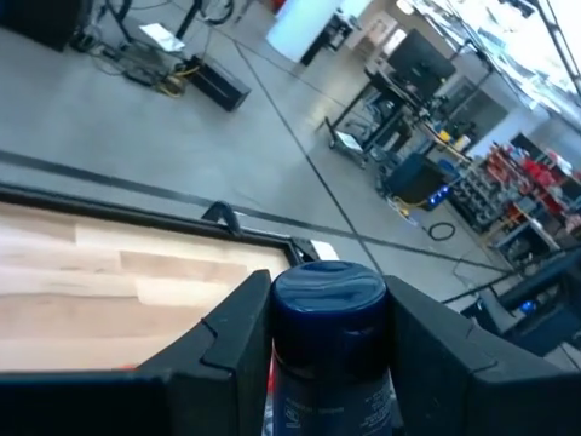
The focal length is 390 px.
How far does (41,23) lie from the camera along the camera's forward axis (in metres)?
2.305

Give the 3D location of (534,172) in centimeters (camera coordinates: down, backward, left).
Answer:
(-55.4, -476.4, -297.6)

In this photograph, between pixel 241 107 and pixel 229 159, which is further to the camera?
pixel 241 107

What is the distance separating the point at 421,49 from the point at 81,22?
3305mm

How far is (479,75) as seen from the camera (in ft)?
16.505

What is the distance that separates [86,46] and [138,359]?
9.254 ft

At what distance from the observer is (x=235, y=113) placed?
3624 millimetres

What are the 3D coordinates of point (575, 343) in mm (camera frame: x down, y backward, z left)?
(152, -471, -346)

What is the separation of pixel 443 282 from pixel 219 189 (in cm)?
266.6

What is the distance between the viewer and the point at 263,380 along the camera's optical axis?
0.084 m

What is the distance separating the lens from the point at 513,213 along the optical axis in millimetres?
4845

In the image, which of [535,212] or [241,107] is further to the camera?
[535,212]

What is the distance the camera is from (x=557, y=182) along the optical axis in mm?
4661

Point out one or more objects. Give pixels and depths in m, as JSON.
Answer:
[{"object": "small dark blue bottle", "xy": [329, 333], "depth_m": 0.086}, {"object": "rounded cap", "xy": [329, 291], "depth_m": 0.093}]

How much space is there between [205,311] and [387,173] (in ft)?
14.643

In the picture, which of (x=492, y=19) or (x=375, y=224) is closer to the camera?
(x=375, y=224)

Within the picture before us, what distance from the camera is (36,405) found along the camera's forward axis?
3.5cm

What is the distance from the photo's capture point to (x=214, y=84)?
11.317ft
